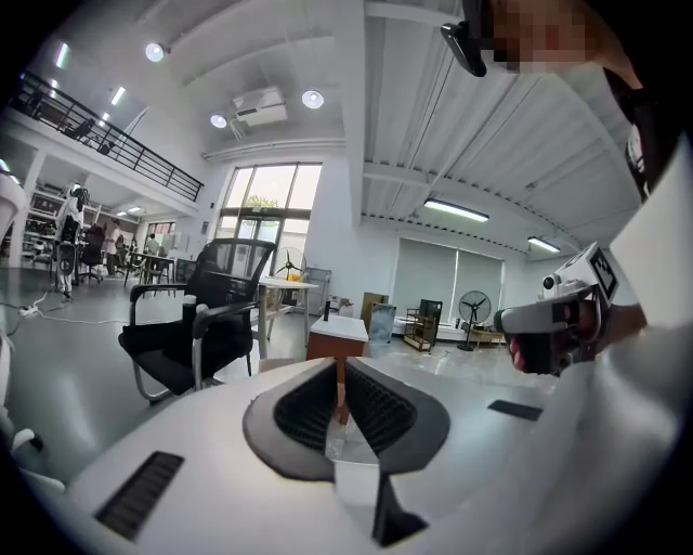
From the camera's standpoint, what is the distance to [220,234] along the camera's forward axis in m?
4.462

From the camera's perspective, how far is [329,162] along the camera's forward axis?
4.114m

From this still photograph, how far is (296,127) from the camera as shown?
3.788 m

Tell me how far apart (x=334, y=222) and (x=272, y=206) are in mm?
2084

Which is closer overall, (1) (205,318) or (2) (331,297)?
(1) (205,318)

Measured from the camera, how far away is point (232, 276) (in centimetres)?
74.7

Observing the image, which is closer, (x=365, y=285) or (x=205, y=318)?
(x=205, y=318)

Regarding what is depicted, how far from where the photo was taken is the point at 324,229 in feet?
13.209

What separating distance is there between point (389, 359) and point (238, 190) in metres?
6.408

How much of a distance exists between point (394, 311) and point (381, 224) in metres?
2.134

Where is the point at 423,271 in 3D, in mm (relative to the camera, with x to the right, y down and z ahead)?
(2030, -151, 3880)

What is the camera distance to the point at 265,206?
176.36 inches

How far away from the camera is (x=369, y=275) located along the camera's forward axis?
12.846 ft

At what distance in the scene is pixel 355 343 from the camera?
1.066m

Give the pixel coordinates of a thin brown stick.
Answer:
(341,392)

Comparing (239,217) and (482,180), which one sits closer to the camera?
(482,180)

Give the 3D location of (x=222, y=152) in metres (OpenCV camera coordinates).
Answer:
(-4.072, -4.230, 3.952)

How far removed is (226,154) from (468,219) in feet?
24.528
